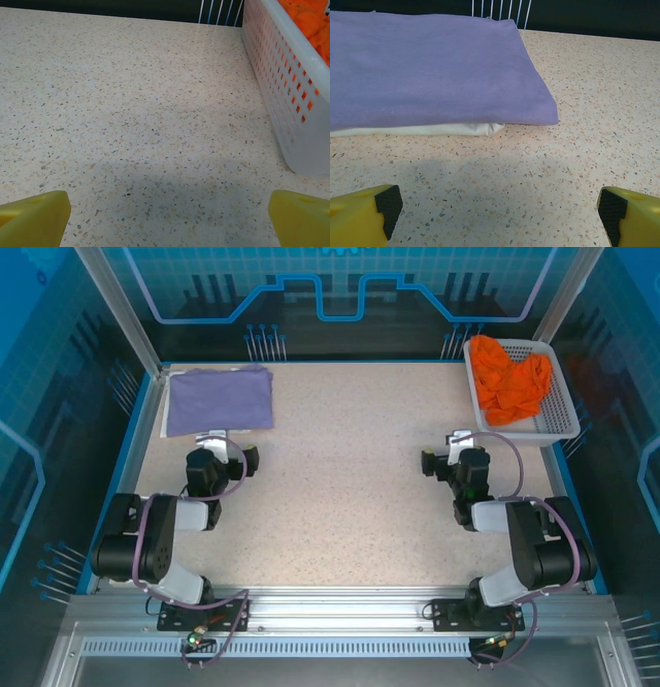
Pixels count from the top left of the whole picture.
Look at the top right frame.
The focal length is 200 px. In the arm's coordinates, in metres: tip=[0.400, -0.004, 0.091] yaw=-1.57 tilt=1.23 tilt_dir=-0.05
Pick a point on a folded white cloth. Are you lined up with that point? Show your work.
Folded white cloth: pixel (433, 128)
Going straight down, the gripper lands at: (484, 240)
Offset right in the picture: about -0.056 m
Offset up in the picture: about 0.090 m
Picture right, in the arm's axes = (cos(yaw), sin(yaw)) = (cos(-1.57), sin(-1.57)) = (0.001, -1.000)
Picture up, in the arm's axes = (-sin(yaw), cos(yaw)) = (1.000, 0.001)
Move = offset right * picture right + offset up * picture up = -0.056 * (0.001, -1.000) + 0.090 * (1.000, 0.001) = (0.090, 0.056) m
Target = tip + move = (0.400, -0.004) + (0.090, 0.056) = (0.490, 0.052) m
Length of the move = sqrt(0.090^2 + 0.056^2) = 0.106 m
Lined up (within 0.02 m)? 0.106 >= 0.02, so no
